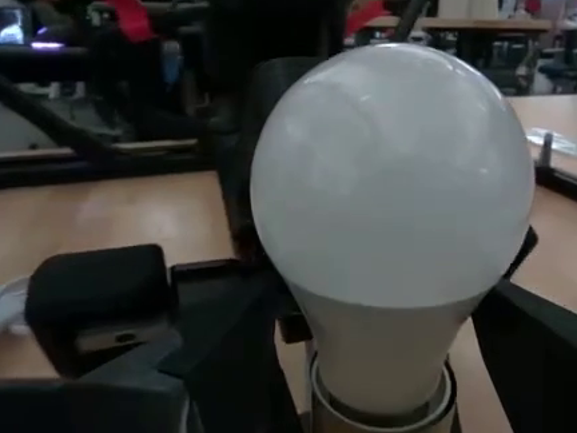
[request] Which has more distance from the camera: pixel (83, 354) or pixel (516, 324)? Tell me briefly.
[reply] Pixel (83, 354) is further.
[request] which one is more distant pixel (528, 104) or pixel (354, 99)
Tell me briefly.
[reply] Pixel (528, 104) is more distant.
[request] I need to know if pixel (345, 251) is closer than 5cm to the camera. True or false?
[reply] False
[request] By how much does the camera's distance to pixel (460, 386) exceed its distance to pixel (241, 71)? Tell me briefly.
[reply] 3.8cm.
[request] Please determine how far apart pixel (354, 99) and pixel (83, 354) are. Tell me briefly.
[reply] Straight line: 12.0cm.
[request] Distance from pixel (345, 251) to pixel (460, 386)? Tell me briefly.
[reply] About 19.0cm.
